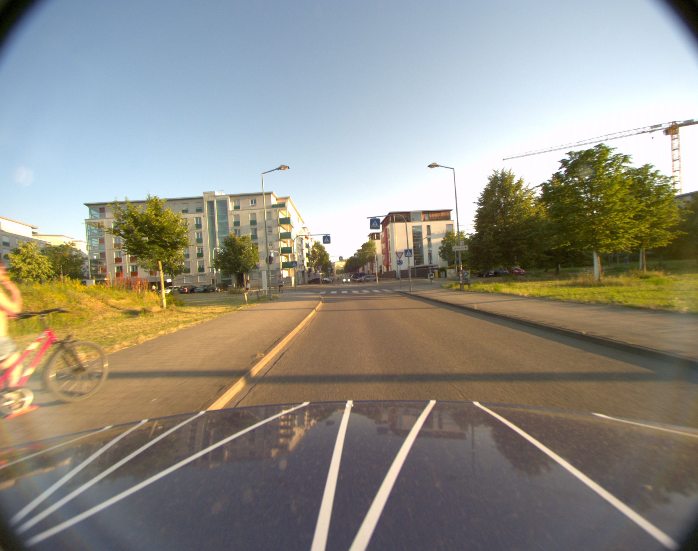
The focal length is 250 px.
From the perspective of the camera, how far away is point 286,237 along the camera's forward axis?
154 ft

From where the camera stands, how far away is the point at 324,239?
1029 inches

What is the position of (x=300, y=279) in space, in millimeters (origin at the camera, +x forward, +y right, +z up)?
(56891, -11594, -267)

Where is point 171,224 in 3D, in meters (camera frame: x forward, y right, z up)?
(10.79, -7.89, 2.36)

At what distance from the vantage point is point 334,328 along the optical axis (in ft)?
25.6

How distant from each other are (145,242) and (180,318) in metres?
3.34

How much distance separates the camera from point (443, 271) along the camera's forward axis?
46339mm

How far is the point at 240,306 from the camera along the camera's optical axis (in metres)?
14.6

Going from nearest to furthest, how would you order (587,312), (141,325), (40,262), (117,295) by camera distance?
(587,312) → (141,325) → (117,295) → (40,262)

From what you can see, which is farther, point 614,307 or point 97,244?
point 97,244

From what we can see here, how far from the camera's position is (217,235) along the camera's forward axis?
4730 centimetres

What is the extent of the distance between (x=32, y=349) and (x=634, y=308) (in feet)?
41.6

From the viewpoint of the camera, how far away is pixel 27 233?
193 ft

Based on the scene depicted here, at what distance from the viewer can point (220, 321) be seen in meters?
9.05

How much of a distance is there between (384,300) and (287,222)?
36.8 meters

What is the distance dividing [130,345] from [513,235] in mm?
25342

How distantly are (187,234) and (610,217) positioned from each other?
21.8 m

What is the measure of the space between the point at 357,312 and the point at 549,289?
11.7 meters

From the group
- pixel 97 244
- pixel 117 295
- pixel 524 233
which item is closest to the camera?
pixel 117 295

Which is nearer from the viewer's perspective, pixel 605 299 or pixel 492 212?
pixel 605 299

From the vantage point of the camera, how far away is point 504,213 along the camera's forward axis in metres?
22.3

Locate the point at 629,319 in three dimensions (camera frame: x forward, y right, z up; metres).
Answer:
(6.48, 7.39, -1.08)

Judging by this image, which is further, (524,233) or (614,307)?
(524,233)
